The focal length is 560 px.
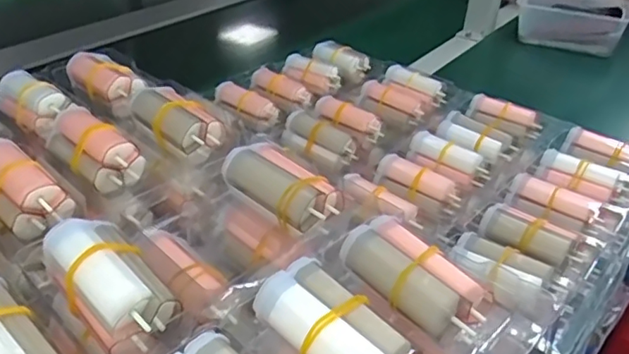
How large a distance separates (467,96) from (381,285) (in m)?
0.380

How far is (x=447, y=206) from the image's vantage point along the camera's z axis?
421 millimetres

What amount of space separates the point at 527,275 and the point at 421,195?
4.16 inches

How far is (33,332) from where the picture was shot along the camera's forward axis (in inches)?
8.88

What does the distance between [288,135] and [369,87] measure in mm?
117

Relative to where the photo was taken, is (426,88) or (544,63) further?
(544,63)

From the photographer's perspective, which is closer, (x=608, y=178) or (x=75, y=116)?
(x=75, y=116)

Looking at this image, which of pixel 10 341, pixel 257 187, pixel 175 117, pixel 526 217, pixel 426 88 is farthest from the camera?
pixel 426 88

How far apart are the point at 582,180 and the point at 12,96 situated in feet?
1.432

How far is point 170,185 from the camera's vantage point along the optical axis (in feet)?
1.153

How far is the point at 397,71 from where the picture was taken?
58.9 centimetres

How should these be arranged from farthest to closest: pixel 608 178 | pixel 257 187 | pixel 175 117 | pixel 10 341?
1. pixel 608 178
2. pixel 175 117
3. pixel 257 187
4. pixel 10 341

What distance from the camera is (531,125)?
0.525 metres

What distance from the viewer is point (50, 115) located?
1.209 feet

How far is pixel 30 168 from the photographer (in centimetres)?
30.0

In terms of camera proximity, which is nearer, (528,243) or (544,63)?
(528,243)

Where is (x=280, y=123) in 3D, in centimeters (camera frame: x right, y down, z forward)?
(-3.2, -5.0, 52.2)

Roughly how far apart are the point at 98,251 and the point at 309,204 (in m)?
0.103

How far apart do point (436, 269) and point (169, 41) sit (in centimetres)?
160.6

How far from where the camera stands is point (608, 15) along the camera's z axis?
85.2cm

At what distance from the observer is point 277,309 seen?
0.750 feet

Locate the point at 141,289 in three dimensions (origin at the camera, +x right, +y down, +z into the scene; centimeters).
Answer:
(-7.3, 4.7, 23.5)

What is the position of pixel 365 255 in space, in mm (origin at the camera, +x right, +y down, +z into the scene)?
(24, 37, 259)
